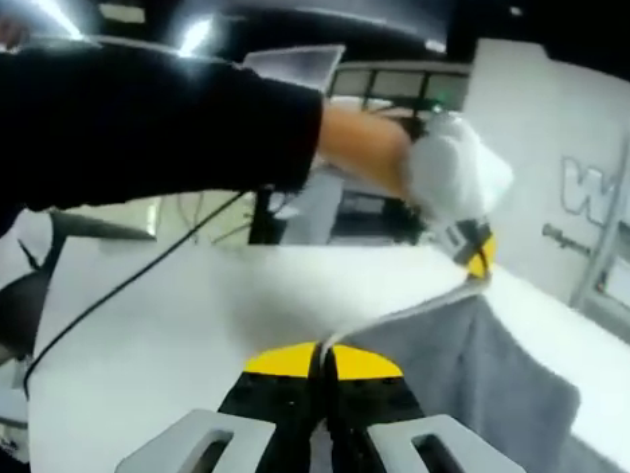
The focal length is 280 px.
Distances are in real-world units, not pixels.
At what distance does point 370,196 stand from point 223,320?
2170mm

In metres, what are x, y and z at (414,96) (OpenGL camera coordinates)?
(1.389, 1.927, -3.439)

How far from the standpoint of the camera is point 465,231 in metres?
0.26

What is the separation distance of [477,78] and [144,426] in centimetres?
316.2

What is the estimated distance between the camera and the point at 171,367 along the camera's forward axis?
214mm

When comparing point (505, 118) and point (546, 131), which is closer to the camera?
point (546, 131)

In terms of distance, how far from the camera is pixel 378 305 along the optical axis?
0.44 metres

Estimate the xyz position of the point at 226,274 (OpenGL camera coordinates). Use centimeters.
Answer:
(-12.7, -5.6, -39.4)

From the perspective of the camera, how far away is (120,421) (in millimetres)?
141

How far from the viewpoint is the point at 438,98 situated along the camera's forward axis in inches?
123.91

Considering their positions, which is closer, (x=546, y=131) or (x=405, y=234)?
(x=546, y=131)

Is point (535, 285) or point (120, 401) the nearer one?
point (120, 401)

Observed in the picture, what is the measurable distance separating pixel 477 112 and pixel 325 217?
1.81 metres

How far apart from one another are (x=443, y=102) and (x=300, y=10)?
11.204 ft

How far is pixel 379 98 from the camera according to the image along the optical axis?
3.88 m

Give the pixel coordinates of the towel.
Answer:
(499, 378)

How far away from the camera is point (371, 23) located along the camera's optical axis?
377 mm

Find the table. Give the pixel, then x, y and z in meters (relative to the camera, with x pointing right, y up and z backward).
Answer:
(175, 336), at (-0.140, -0.104, -0.252)

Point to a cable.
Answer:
(122,284)

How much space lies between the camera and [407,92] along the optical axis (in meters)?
3.51
